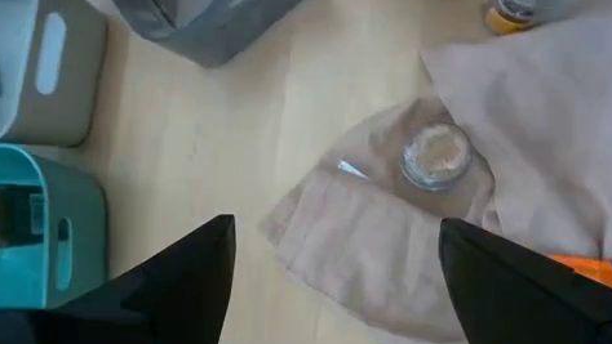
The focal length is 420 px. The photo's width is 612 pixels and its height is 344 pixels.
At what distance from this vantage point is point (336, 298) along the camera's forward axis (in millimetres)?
273

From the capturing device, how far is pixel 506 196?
10.73 inches

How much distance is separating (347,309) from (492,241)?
19.4cm

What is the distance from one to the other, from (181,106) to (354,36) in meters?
0.147

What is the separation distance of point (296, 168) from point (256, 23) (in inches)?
4.37

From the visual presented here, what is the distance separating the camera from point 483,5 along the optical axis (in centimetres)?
30.1

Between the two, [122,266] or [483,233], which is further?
[122,266]

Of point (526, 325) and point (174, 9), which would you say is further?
point (174, 9)

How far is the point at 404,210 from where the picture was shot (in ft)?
0.900

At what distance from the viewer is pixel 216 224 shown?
0.098 meters

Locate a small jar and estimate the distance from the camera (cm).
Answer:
(435, 159), 24.2 cm

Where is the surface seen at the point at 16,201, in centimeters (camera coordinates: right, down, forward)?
(-19.4, 2.0, 27.1)

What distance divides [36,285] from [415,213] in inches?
12.06

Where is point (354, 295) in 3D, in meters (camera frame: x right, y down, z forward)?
(0.031, 0.080, 0.273)

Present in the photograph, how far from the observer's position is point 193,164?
0.327 metres

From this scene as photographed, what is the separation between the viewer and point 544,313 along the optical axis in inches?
2.73

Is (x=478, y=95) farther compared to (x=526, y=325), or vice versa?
(x=478, y=95)

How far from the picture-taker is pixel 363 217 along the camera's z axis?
10.92 inches
